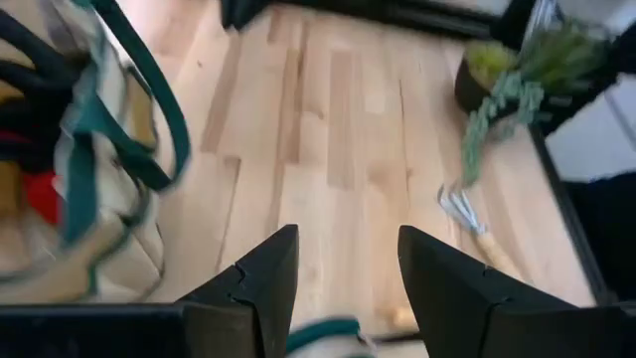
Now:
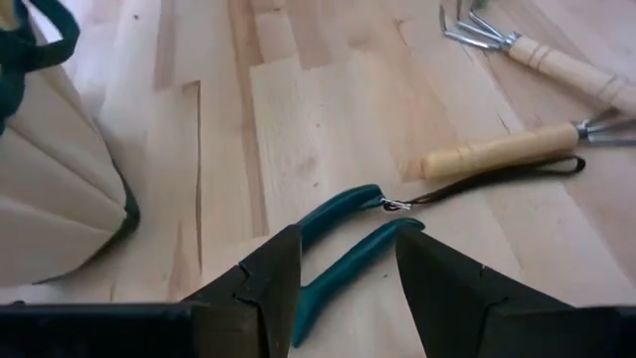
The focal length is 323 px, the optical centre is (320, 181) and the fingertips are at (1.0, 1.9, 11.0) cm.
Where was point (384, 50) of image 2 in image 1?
[392, 195]
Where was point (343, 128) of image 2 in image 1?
[344, 255]
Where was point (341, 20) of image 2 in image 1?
[369, 150]
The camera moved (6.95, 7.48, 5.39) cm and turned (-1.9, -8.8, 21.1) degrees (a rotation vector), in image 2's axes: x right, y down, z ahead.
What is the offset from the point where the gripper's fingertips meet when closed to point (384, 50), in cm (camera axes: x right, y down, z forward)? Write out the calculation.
Match in image 1: (392, 195)
Lens distortion: small
Without the rotation = (392, 195) rotated by (1.9, 8.8, -21.1) degrees = (444, 147)
Disparity in y = 147 - 50 = 97 px
Pixels from centre = 147 - 181 = -34 px
Depth = (focal length * move down - pixels from centre * move ahead) / disparity = (323 * 7.48 - (-34) * 5.39) / 97 = (2416.04 - (-183.26)) / 97 = 2599.3 / 97 = 26.8 cm
Right of the camera = (x - centre x) * depth / focal length = (384 - 320) * 26.8 / 323 = 5.3 cm
Down from the camera = (y - centre y) * depth / focal length = (50 - 181) * 26.8 / 323 = -10.9 cm
Offset = (right, down, depth) - fingertips = (5.3, -10.9, 26.8) - (1.0, 1.9, 11.0) = (4.3, -12.8, 15.8) cm
If I closed now, would that point be between the fingertips? no
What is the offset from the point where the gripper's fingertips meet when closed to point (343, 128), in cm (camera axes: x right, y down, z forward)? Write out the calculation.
Match in image 1: (344, 255)
Lens distortion: small
Without the rotation = (344, 255) rotated by (1.9, 8.8, -21.1) degrees = (417, 223)
Disparity in y = 223 - 128 = 95 px
Pixels from centre = 223 - 181 = 42 px
Depth = (focal length * move down - pixels from centre * move ahead) / disparity = (323 * 7.48 - 42 * 5.39) / 95 = (2416.04 - 226.38) / 95 = 2189.66 / 95 = 23.0 cm
Right of the camera = (x - centre x) * depth / focal length = (343 - 320) * 23.0 / 323 = 1.6 cm
Down from the camera = (y - centre y) * depth / focal length = (128 - 181) * 23.0 / 323 = -3.8 cm
Offset = (right, down, depth) - fingertips = (1.6, -3.8, 23.0) - (1.0, 1.9, 11.0) = (0.6, -5.7, 12.0) cm
If I closed now, would that point be between the fingertips? no
